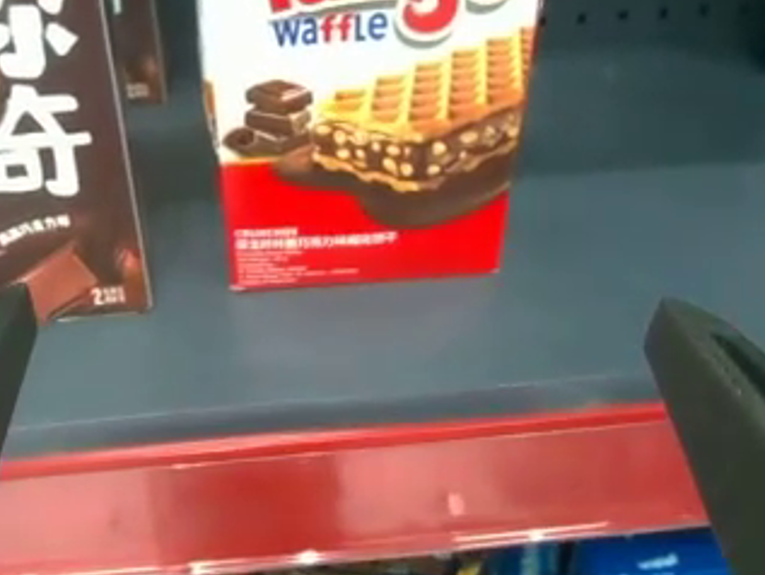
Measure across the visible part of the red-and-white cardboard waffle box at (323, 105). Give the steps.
Actual span ≈ 10.1 cm
Edge pixels: (206, 105), (527, 105)
Span in pixels = 527 - 206 = 321 px
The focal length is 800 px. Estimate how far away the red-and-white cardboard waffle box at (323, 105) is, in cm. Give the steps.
Distance from the camera = focal length × actual span / span in pixels = 800 × 10.1 / 321 = 25.2 cm
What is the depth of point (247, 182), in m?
0.258
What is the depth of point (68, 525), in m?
0.233
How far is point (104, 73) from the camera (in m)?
0.223
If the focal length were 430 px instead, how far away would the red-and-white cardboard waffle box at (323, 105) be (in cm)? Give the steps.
Distance from the camera = focal length × actual span / span in pixels = 430 × 10.1 / 321 = 13.5 cm
